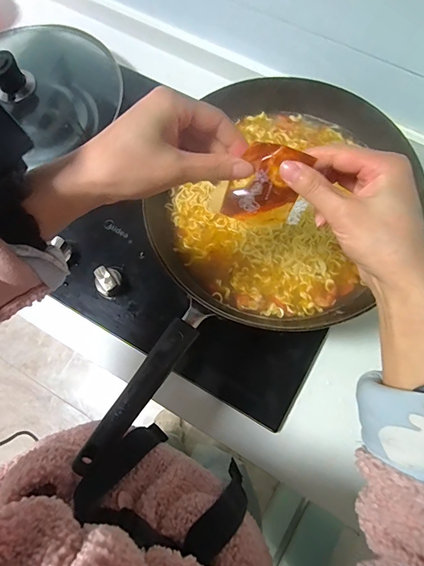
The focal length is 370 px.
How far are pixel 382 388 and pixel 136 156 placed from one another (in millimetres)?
215

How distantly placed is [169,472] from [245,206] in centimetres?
29.8

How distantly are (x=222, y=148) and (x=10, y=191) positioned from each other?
0.148 meters

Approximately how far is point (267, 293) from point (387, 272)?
219mm

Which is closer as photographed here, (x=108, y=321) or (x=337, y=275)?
(x=337, y=275)

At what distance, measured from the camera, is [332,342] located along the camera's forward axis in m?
0.526

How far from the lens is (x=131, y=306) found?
1.812ft

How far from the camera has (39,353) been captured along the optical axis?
4.184ft

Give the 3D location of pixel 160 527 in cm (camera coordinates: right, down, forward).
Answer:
(-4.8, 22.7, 34.4)

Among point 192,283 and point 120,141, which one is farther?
point 192,283

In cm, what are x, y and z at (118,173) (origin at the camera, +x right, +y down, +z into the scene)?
(-5.9, -7.0, 23.6)

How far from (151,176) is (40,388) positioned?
119.8cm

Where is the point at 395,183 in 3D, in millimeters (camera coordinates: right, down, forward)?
(113, -61, 229)

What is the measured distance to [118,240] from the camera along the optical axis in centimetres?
58.8

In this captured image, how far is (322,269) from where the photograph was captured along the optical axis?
441 mm

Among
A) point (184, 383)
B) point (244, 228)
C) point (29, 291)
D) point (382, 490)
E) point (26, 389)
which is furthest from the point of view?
point (26, 389)

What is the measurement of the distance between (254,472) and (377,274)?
1077 mm

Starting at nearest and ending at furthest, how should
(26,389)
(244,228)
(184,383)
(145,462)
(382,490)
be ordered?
1. (382,490)
2. (145,462)
3. (244,228)
4. (184,383)
5. (26,389)

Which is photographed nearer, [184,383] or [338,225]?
[338,225]

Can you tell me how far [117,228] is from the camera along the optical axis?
59.2 centimetres

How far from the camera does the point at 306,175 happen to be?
0.245 meters

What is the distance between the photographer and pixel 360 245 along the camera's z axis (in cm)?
23.4

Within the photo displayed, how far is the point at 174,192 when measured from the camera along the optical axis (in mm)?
480
